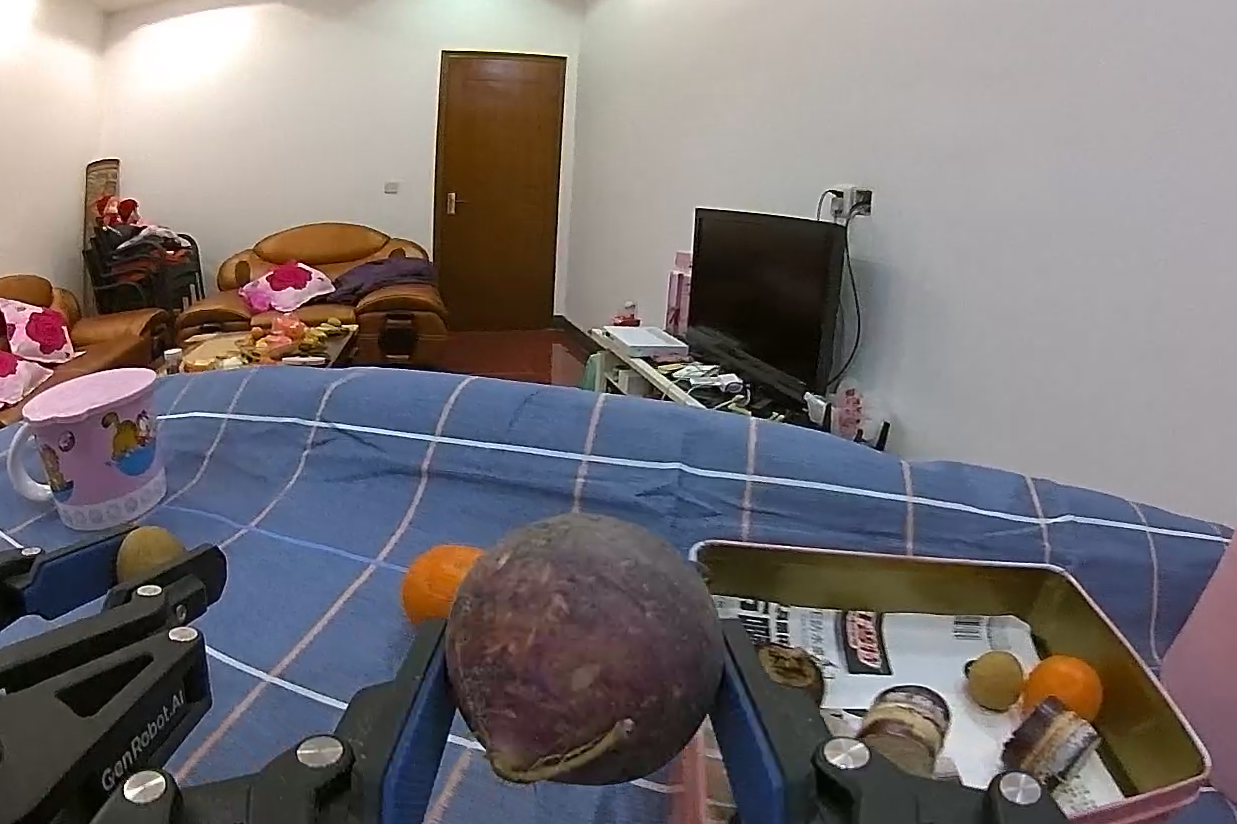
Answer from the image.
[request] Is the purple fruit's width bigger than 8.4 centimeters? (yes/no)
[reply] no
